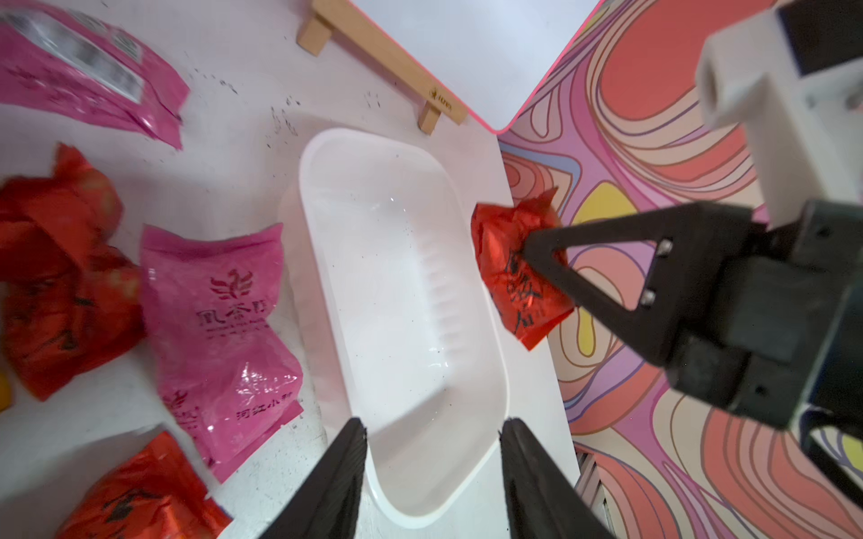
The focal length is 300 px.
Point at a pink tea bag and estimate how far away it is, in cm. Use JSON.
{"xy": [229, 369], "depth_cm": 14.7}
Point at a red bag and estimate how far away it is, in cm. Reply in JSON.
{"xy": [531, 304], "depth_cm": 18.2}
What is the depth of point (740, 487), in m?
0.42
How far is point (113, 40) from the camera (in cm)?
14.0
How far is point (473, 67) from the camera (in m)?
0.35
